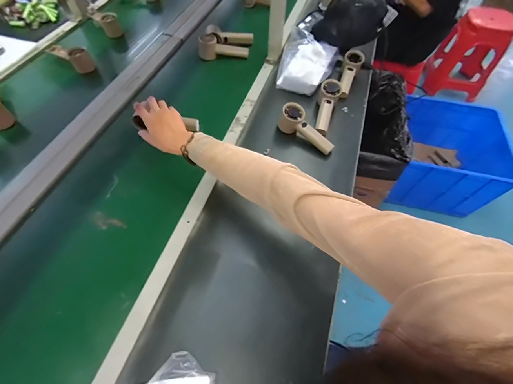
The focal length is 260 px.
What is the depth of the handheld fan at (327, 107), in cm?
70.4
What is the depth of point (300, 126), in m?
0.639
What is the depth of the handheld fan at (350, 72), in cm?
78.2
